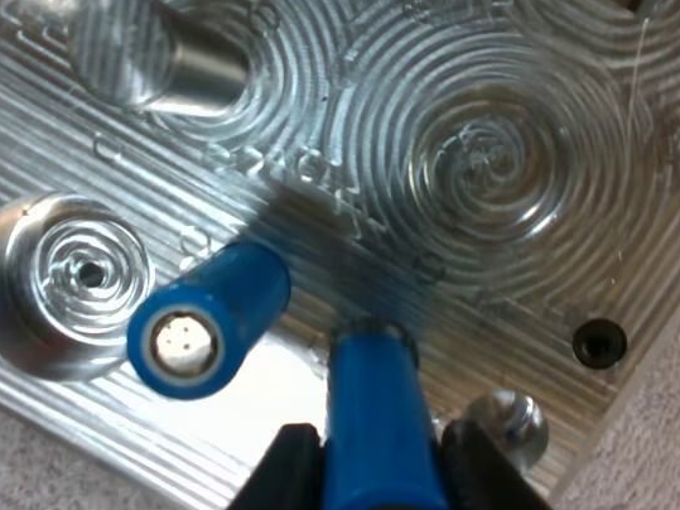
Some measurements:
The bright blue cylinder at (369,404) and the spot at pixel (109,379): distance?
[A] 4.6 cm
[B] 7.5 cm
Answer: B
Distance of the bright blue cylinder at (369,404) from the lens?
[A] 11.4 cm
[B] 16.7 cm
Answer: A
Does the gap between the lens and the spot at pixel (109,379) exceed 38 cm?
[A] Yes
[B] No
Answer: B
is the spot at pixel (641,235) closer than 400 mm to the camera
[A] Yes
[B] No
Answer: A
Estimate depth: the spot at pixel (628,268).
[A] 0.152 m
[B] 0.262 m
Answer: A
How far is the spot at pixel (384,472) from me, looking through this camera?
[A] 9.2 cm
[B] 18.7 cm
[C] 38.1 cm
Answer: A
